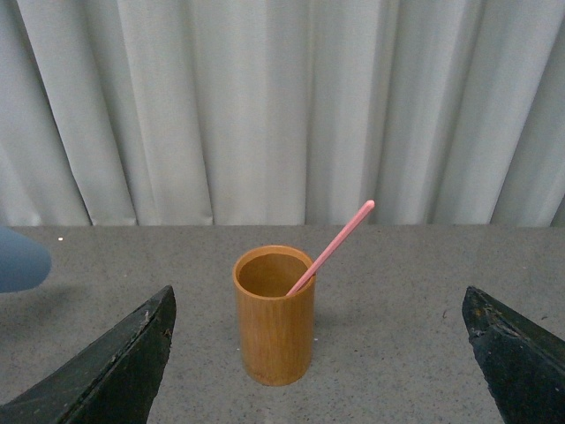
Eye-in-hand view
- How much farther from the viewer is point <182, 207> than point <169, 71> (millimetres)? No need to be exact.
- Around 129 millimetres
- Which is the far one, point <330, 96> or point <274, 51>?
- Point <330, 96>
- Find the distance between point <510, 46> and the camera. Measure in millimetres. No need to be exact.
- Around 527 millimetres
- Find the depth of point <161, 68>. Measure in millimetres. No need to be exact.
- Around 503 millimetres
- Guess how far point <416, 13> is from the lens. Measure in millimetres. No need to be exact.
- Around 520 millimetres
